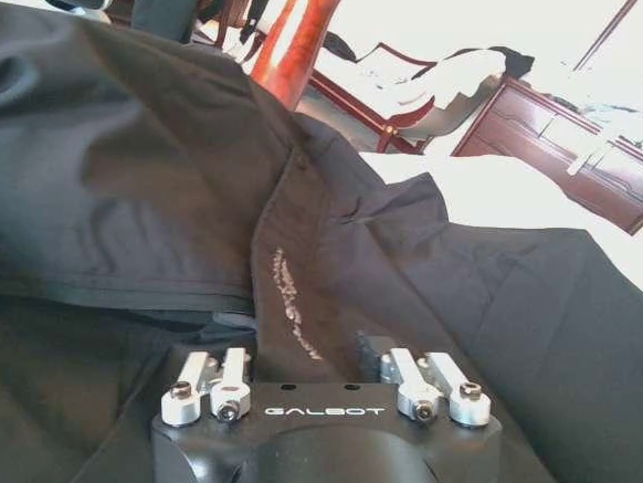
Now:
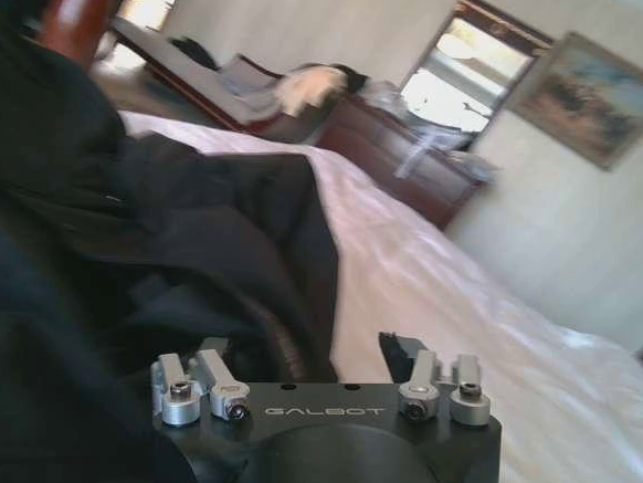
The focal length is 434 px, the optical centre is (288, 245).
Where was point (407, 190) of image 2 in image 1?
[583, 190]
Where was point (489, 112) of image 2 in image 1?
out of view
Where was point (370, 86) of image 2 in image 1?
[538, 69]
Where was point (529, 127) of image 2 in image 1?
out of view
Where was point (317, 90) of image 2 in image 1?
[472, 77]
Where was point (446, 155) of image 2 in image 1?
[639, 146]
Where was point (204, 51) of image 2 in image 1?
[344, 43]
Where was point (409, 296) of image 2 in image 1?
out of view
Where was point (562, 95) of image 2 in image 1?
out of view
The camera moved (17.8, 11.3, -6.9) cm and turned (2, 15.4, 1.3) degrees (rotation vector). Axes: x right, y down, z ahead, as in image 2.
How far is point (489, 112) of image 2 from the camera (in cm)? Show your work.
Match in image 1: out of view, so can't triangulate
Depth by eye ≈ 321.4 cm
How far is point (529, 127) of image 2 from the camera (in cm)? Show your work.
Match in image 1: out of view, so can't triangulate
Depth by eye ≈ 316.3 cm
